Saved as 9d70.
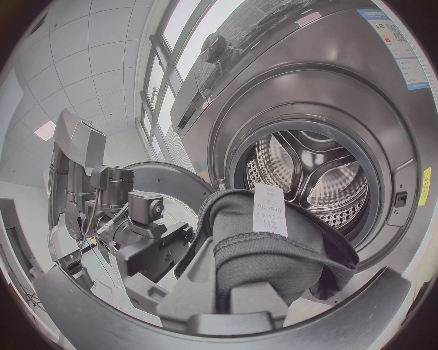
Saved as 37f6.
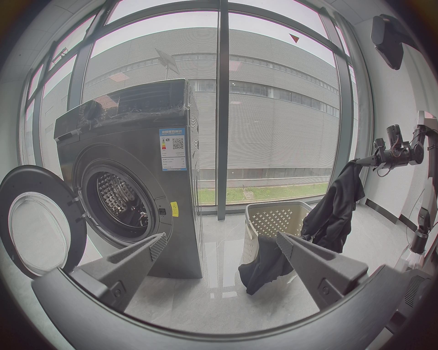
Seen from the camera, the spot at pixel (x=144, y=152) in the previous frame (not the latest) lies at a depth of 3.47 m.
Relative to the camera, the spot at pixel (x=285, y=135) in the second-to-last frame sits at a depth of 0.41 m.
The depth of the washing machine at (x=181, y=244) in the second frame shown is 0.39 m.
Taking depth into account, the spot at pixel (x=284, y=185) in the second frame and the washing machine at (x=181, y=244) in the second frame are 1.08 m apart.
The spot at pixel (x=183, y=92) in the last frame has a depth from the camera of 0.24 m.
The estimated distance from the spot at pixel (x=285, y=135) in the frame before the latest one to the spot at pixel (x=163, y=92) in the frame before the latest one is 2.09 m.
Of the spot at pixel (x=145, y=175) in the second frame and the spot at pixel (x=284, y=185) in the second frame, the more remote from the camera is the spot at pixel (x=284, y=185) in the second frame.
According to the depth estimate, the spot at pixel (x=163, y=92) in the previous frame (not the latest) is 1.62 m from the camera.
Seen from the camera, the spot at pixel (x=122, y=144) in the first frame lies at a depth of 3.11 m.
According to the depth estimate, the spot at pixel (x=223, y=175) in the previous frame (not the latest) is 0.32 m from the camera.
